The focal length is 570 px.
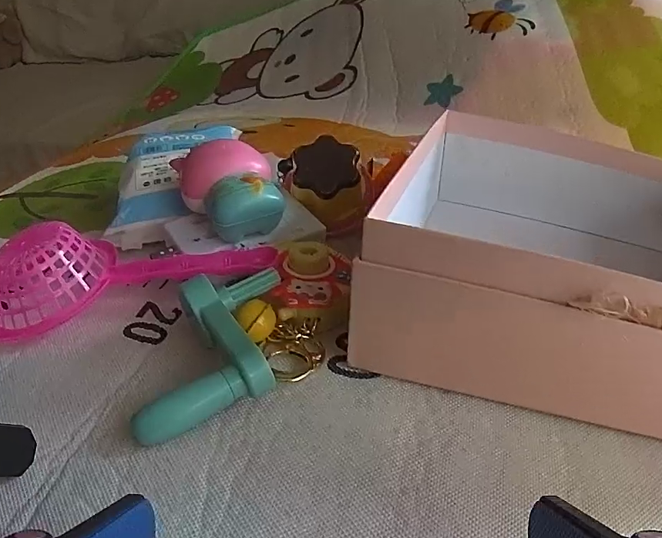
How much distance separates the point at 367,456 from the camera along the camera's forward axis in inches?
7.86

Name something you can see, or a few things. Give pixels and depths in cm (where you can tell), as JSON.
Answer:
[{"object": "yellow bell", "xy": [255, 321]}, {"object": "pink plastic sieve", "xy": [48, 286], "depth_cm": 25.0}, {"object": "blue tissue pack", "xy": [159, 174], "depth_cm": 33.5}, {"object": "mat", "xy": [410, 475], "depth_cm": 19.2}, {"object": "open pink box", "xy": [587, 305], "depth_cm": 19.1}, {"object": "teal crank-shaped toy", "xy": [193, 406], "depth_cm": 20.0}]

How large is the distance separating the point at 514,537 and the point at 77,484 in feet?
0.51

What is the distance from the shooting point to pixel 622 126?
18.73 inches

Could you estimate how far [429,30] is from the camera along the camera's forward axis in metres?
0.64

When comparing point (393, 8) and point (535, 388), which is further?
point (393, 8)

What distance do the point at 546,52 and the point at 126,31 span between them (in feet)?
4.11

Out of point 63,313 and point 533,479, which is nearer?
point 533,479

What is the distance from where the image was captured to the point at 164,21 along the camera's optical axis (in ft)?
4.49

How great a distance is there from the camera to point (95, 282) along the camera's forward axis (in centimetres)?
26.6

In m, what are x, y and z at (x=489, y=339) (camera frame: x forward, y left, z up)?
(0.210, -0.060, -0.026)

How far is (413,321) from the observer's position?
8.60 inches

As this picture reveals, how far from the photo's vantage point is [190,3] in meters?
1.33

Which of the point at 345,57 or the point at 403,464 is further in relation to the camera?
the point at 345,57

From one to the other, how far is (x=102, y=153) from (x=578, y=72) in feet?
1.50

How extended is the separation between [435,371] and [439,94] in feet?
1.48

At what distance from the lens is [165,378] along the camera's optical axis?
0.770 feet

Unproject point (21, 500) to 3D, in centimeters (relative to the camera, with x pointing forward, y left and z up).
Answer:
(17.2, 11.2, -7.8)
